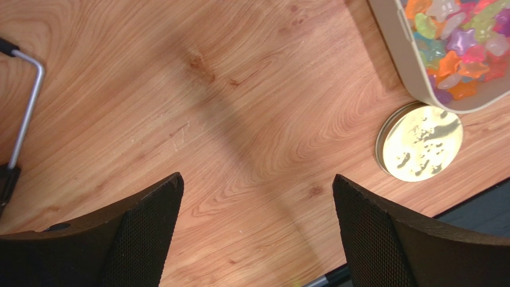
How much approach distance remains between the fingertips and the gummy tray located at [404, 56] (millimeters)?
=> Roughly 105mm.
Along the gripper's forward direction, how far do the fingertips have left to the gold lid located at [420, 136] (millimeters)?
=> Roughly 88mm.
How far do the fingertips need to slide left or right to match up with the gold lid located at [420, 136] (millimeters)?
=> Right 158mm.
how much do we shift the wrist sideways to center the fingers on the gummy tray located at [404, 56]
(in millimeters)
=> Right 116mm.
